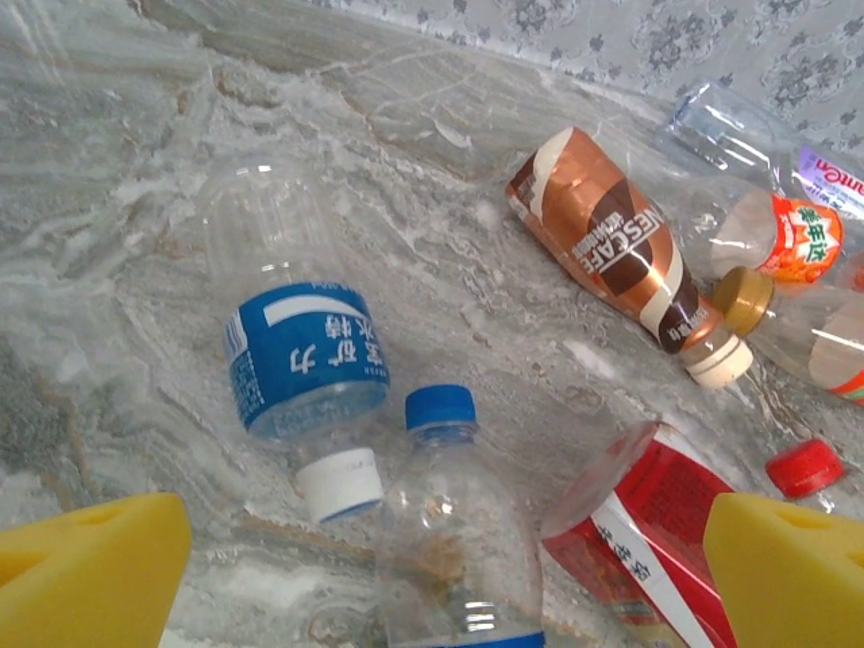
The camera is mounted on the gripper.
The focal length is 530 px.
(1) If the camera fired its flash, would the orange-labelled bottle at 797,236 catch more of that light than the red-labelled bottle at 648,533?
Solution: no
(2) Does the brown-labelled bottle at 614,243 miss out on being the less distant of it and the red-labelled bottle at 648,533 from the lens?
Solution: yes
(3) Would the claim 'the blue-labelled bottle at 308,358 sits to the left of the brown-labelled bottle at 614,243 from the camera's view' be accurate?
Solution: yes
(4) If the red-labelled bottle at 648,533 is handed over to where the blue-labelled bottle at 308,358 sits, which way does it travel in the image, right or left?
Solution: left
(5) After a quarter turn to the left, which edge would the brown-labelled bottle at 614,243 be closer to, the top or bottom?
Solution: top
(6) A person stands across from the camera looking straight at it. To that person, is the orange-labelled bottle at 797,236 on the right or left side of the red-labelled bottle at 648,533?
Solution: left
